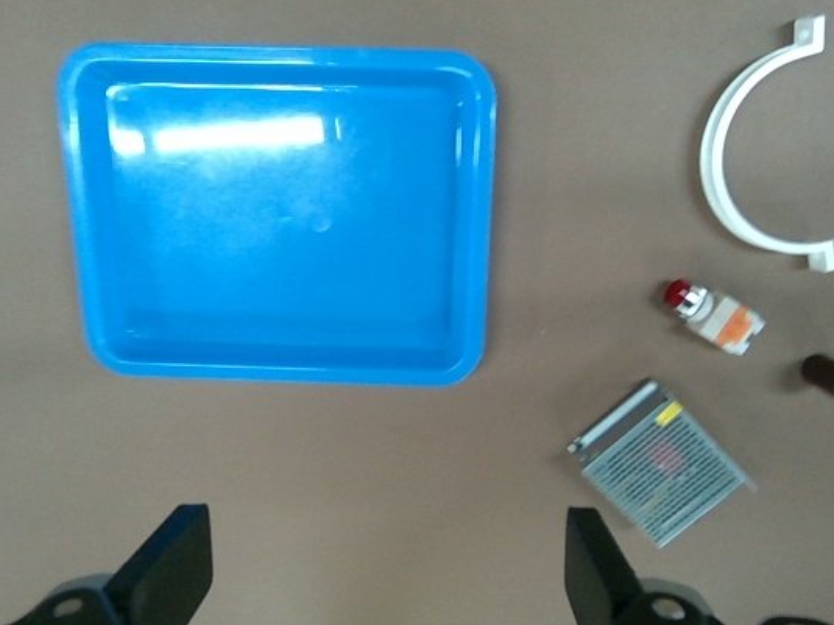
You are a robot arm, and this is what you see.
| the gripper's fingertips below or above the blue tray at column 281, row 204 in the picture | Below. |
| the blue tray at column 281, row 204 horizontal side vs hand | Left. |
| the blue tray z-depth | 50 cm. |
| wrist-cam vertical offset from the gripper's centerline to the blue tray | 12 cm up. |
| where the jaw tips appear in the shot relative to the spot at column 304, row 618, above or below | Above. |
